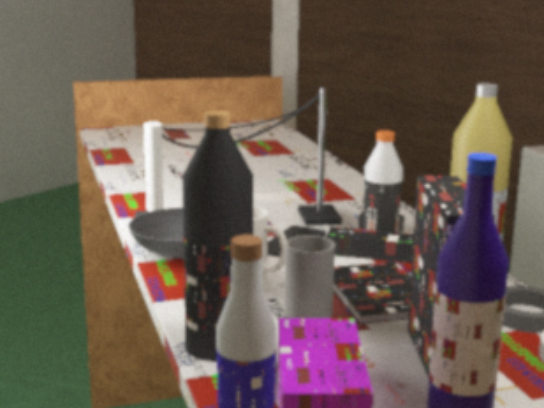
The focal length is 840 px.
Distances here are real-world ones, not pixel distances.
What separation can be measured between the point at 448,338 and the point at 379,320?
281 mm

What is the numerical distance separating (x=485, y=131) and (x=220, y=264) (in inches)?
18.57

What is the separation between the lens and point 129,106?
2.370 meters

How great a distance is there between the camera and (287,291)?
1.181 metres

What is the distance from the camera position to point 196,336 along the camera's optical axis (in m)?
1.065

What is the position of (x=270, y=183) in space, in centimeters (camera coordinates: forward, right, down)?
(184.4, -0.4, -4.4)

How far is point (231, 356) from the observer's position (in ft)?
2.723

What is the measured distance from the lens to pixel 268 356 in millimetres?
837

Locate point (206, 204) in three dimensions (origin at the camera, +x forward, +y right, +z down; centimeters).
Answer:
(100.5, -7.7, 0.1)

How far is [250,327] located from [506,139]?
603 mm

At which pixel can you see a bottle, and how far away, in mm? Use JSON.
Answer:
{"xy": [469, 306], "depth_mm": 881}

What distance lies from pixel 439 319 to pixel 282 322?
0.209m

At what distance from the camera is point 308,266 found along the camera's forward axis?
115.0 cm

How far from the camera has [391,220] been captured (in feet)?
4.734

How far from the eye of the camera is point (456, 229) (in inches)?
34.97
